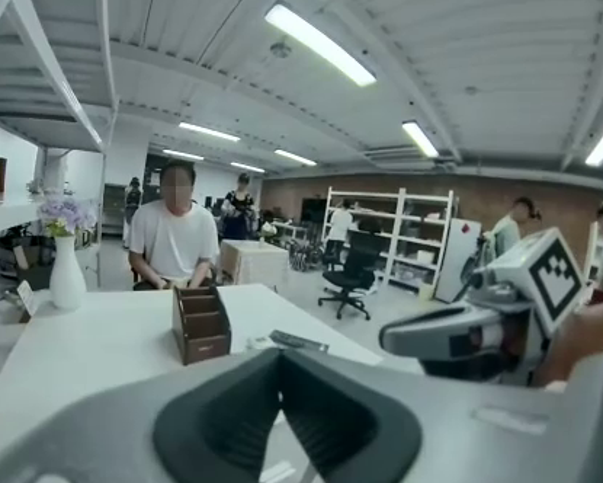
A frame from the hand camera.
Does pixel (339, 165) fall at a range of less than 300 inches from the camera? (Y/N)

Y

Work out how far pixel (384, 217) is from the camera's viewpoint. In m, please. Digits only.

4.689

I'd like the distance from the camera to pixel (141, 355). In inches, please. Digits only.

13.8

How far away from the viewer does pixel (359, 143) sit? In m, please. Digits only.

4.412

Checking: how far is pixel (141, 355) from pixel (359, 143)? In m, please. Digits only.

4.926

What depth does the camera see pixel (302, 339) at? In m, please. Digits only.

0.536

